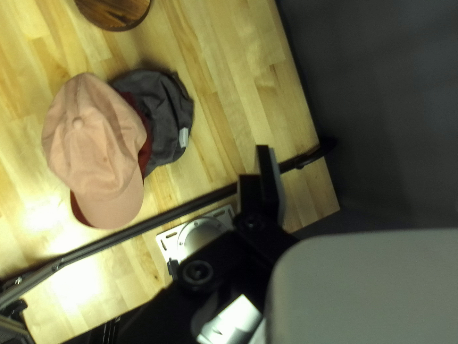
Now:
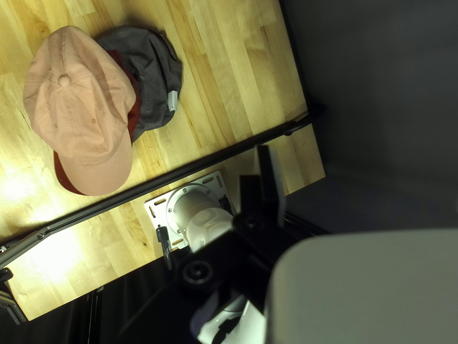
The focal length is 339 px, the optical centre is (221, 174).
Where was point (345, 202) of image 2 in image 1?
hidden
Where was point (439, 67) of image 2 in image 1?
[445, 105]
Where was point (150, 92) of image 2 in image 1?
[162, 130]
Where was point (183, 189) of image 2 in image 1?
[194, 223]
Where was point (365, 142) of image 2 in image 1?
[377, 176]
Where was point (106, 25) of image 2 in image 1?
[121, 69]
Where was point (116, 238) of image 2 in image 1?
[128, 271]
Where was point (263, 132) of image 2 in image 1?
hidden
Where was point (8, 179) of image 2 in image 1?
[27, 213]
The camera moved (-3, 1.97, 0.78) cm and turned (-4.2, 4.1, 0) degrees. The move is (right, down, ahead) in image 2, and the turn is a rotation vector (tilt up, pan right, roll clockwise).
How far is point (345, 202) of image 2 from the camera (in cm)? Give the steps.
Same point in image 1: hidden, so can't triangulate
Estimated depth: about 84.1 cm
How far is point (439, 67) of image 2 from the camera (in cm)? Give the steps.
Same point in image 1: (445, 105)
Lens distortion: small
Corrected for the turn = (445, 105) rotated by (4.2, -4.1, 0) degrees = (415, 82)
Parallax in x = 415 - 439 = -24 px
Pixels from centre = 415 - 221 = 194 px
Depth = (focal length * move right - pixels from centre * move ahead) / parallax = (339 * (-3) - 194 * 0.78) / (-24) = (-1017 - 151.32) / (-24) = -1168.32 / (-24) = 48.7 cm
